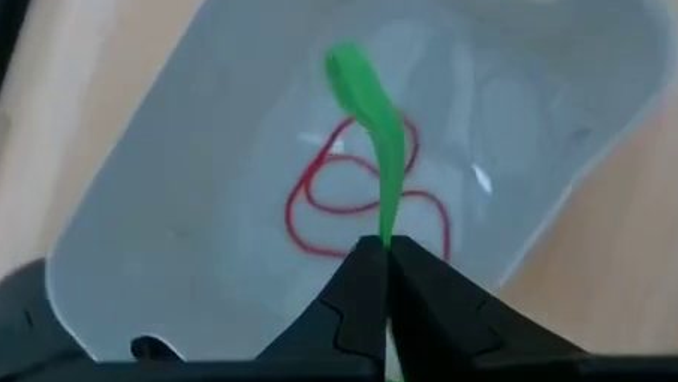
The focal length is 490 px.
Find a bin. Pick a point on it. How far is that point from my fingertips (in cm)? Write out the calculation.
Where the fingertips would meet: pixel (381, 251), depth ≈ 11.0 cm
Bin: pixel (154, 237), depth ≈ 21.7 cm
Forward = object depth − fingertip depth = 21.7 − 11.0 = 10.7 cm
Right of the fingertips ≈ -9.2 cm
Down from the fingertips ≈ 1.3 cm
Total distance = √(forward² + right² + down²) = √(10.7² + (-9.2)² + 1.3²) = 14.2 cm
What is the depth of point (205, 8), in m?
0.169
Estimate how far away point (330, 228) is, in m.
0.228
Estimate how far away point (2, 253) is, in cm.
28.1
